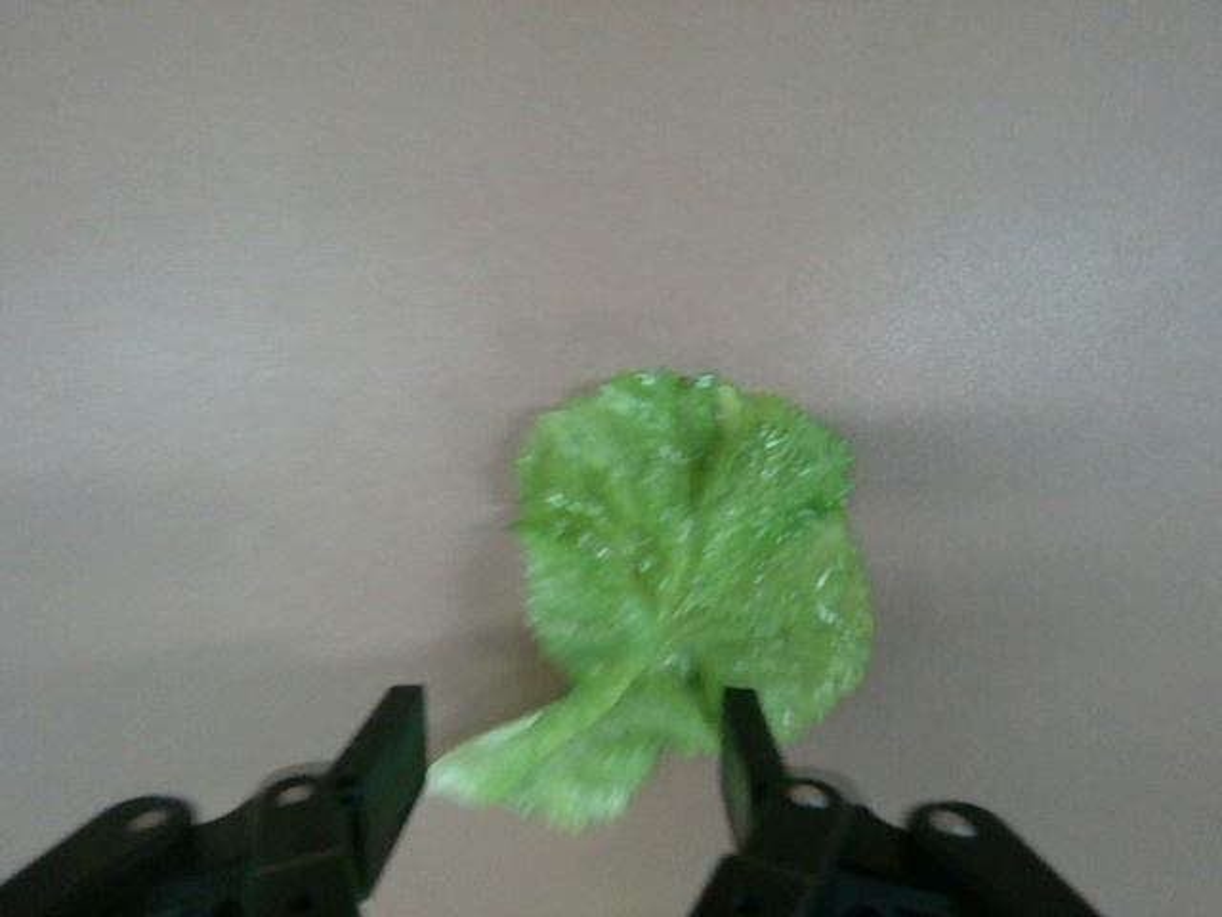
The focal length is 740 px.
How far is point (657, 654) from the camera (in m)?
0.235
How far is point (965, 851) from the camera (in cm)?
9.8
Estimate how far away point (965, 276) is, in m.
0.242
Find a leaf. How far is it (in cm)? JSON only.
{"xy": [694, 568], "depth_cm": 23.4}
